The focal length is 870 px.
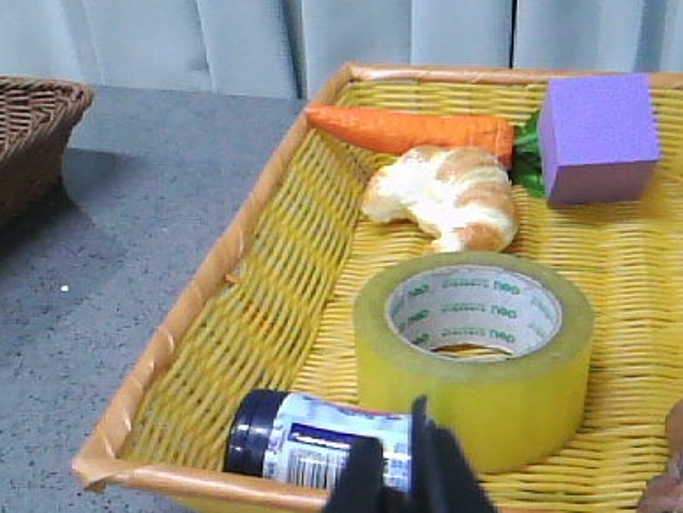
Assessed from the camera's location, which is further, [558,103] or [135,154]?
[135,154]

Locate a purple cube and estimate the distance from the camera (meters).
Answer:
(600, 134), 0.510 meters

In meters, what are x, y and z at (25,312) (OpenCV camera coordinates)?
(-0.183, 0.033, 0.518)

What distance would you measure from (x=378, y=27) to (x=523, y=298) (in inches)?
15.92

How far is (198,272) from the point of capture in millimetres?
428

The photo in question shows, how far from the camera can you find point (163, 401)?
14.20 inches

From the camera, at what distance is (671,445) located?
357 millimetres

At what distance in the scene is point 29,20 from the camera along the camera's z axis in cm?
85.7

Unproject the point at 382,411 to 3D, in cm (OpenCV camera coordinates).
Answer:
(1.8, 6.8, 37.9)

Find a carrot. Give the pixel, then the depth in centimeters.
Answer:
[408,127], 55.2 centimeters

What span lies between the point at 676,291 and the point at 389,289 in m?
0.178

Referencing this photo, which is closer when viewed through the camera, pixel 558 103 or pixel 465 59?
pixel 558 103

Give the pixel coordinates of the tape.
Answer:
[472,353]

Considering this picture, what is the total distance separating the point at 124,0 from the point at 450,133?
39.5 cm

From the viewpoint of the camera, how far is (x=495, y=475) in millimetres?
376

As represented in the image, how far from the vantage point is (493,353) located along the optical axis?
1.470ft

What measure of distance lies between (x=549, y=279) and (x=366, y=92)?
0.238 meters

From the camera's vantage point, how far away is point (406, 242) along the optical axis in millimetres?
537

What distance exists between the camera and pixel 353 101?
1.963ft

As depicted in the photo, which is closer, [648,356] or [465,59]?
[648,356]
